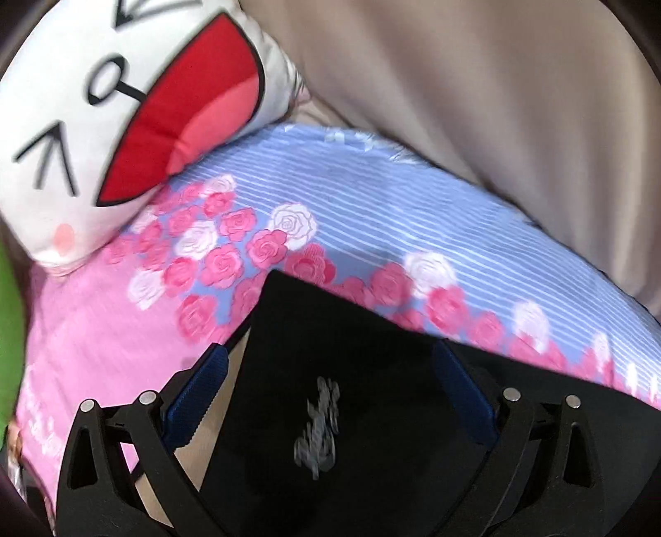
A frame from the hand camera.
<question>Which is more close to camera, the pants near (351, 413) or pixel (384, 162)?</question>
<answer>Going with the pants near (351, 413).</answer>
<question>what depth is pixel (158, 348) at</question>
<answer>It's roughly 134 mm from the lens.</answer>
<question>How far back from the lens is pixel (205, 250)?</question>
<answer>173 mm or so.</answer>
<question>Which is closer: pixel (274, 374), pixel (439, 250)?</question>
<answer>Pixel (274, 374) is in front.</answer>
